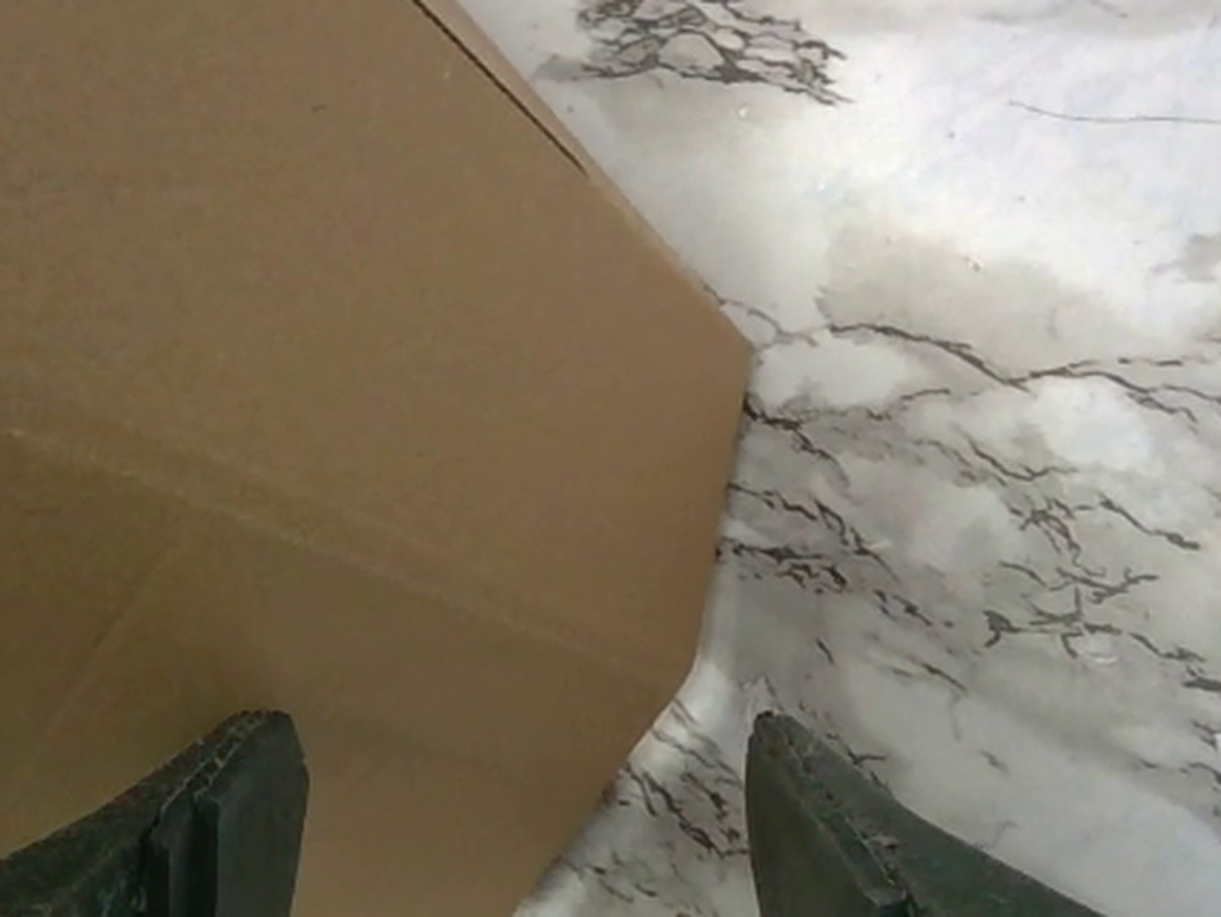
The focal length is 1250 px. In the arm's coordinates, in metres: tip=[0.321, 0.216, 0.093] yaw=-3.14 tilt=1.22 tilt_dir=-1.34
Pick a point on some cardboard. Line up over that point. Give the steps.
Cardboard: pixel (35, 356)
Where the gripper would land: (777, 799)
Gap right in the picture ≈ -0.009 m
Gap up in the picture ≈ 0.026 m
Picture right, in the arm's axes = (cos(yaw), sin(yaw)) = (cos(-3.14), sin(-3.14)) = (-1.000, -0.002)
Picture up, in the arm's axes = (-sin(yaw), cos(yaw)) = (0.002, -1.000)
Move = gap right * picture right + gap up * picture up = -0.009 * (-1.000, -0.002) + 0.026 * (0.002, -1.000) = (0.009, -0.026) m
Goal = tip + move = (0.321, 0.216) + (0.009, -0.026) = (0.330, 0.190) m
Length of the move = sqrt(0.009^2 + (-0.026)^2) = 0.028 m
Lined up to begin with (within 0.02 m)? 0.028 >= 0.02, so no
